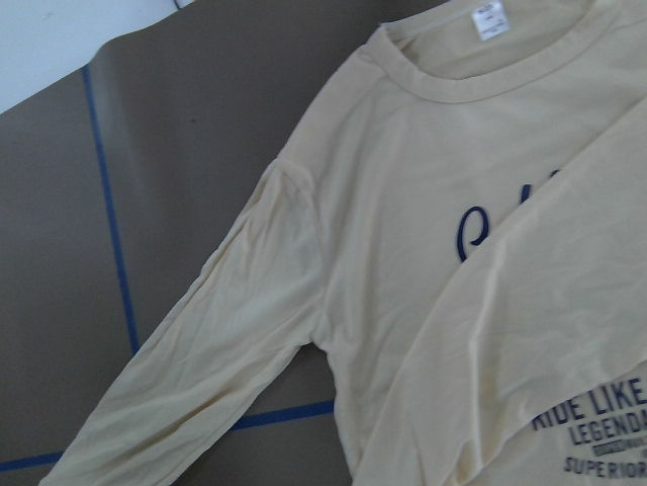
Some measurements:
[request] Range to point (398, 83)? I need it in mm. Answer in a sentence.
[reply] The z-distance from the camera to point (398, 83) is 379 millimetres.
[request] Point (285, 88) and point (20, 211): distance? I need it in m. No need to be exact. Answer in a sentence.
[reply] The real-world distance between point (285, 88) and point (20, 211) is approximately 0.35 metres.
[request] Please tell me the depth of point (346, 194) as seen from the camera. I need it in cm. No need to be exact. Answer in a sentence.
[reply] Along the camera's viewing axis, point (346, 194) is 39 centimetres out.
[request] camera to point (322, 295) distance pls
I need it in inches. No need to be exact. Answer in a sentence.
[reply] Point (322, 295) is at a depth of 16 inches.
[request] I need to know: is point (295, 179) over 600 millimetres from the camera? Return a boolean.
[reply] False
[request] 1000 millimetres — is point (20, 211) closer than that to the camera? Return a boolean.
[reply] True
